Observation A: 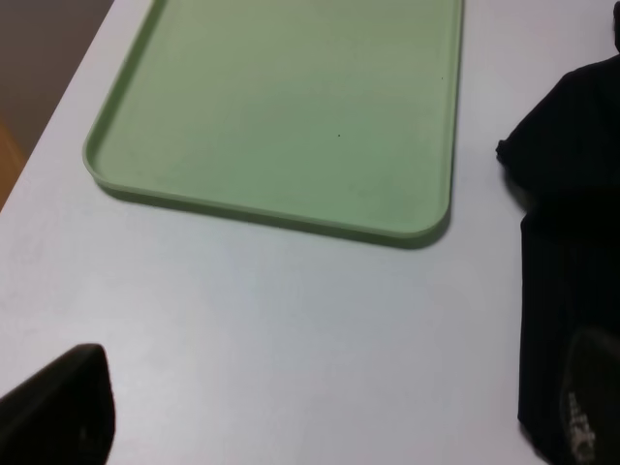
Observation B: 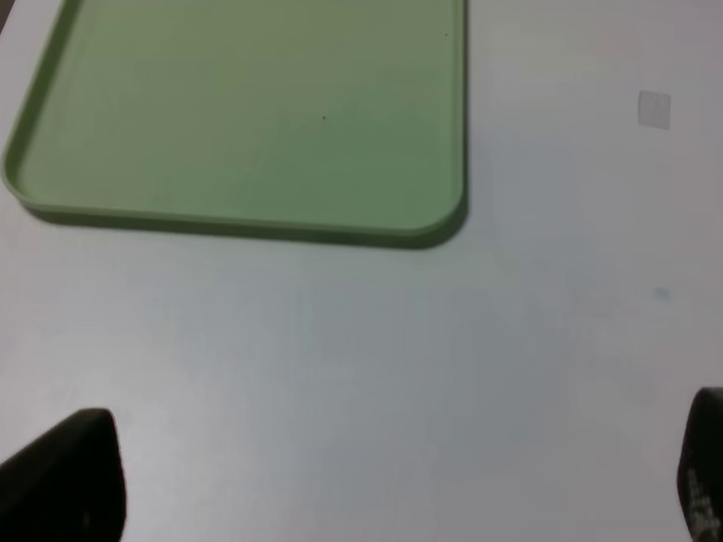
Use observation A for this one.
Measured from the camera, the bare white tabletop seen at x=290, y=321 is 37.9 cm away.
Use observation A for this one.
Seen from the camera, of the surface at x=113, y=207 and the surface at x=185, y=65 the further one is the surface at x=185, y=65.
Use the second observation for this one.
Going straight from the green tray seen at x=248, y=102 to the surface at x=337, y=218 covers 10.3 cm.
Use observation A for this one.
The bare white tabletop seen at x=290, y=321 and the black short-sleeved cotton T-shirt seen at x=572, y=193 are 19.7 cm apart.
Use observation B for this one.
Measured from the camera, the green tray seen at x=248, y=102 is 45.9 cm away.
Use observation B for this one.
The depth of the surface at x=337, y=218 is 41.9 cm.
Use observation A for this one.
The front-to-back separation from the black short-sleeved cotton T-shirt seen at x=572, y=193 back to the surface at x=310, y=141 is 7.4 cm.
